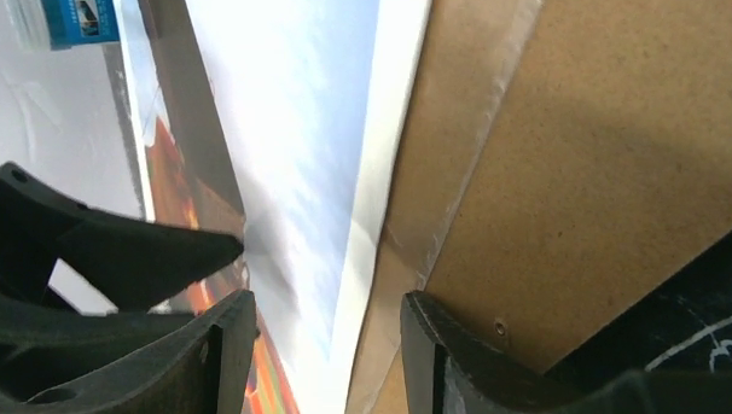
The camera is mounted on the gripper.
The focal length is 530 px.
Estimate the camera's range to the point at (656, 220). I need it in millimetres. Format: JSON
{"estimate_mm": 85}
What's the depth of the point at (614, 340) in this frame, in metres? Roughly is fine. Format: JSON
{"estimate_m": 0.10}
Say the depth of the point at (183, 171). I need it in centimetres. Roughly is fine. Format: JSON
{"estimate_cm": 34}
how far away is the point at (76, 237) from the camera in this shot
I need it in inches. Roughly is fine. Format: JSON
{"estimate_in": 10}
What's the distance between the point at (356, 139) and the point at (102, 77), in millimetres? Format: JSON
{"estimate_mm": 470}
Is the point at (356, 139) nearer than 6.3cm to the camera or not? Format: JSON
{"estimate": false}
